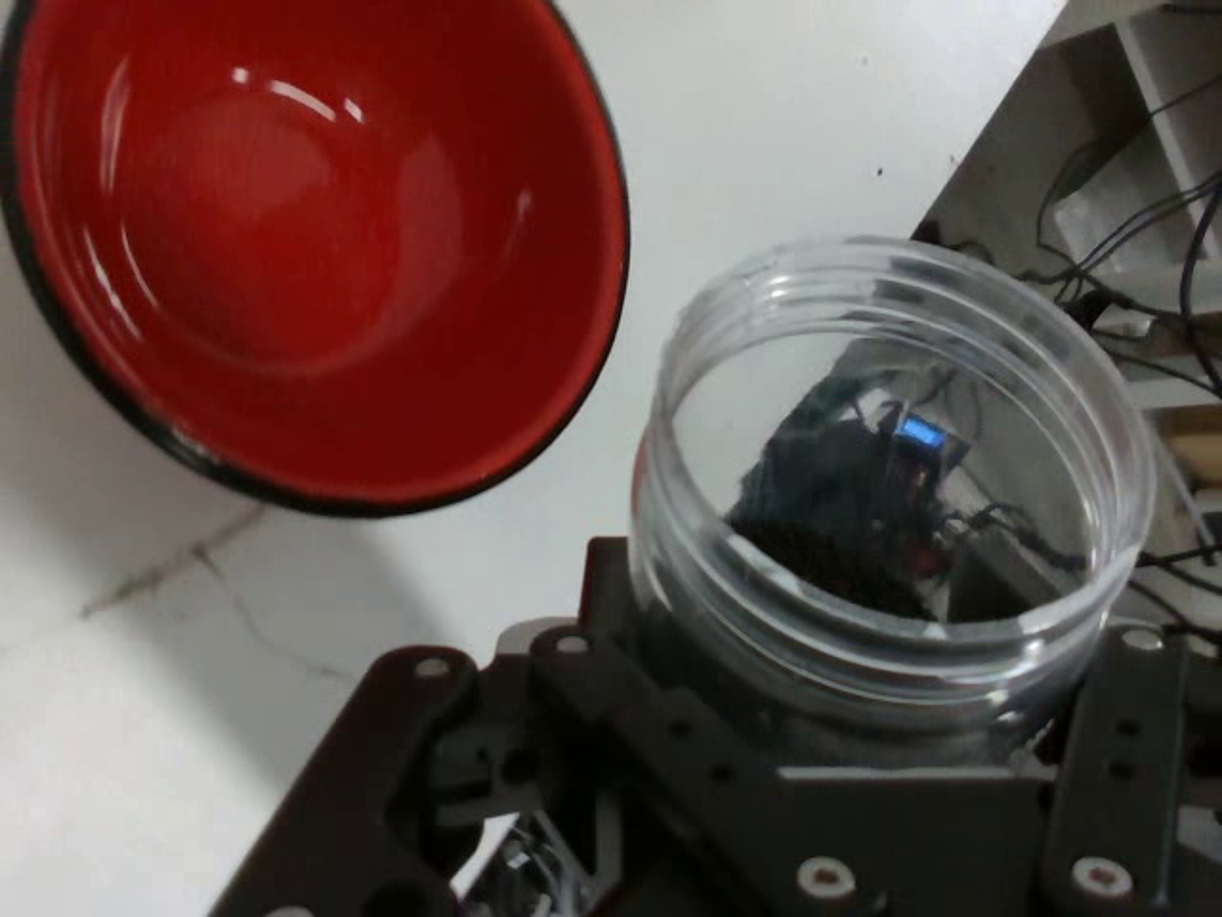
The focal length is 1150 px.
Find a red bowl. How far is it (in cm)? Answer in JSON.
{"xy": [306, 230], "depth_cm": 31.8}
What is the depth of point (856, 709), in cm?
14.0
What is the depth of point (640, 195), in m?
0.40
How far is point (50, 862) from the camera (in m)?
0.29
